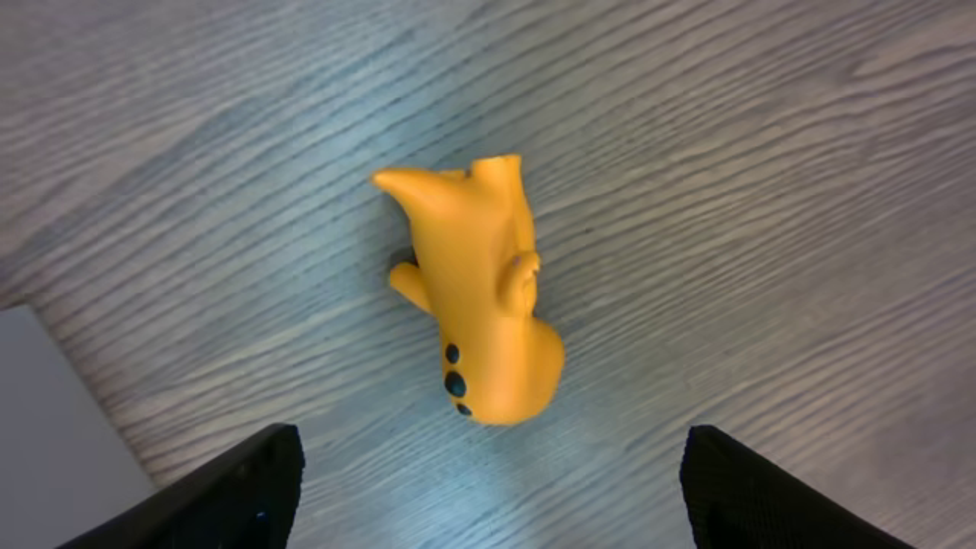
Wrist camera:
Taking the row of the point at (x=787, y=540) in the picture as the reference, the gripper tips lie above it.
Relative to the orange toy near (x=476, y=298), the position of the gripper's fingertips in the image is lower.
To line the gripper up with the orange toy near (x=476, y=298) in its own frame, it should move 0.004 m left and 0.036 m down.
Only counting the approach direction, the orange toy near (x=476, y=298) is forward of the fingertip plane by 0.134 m.
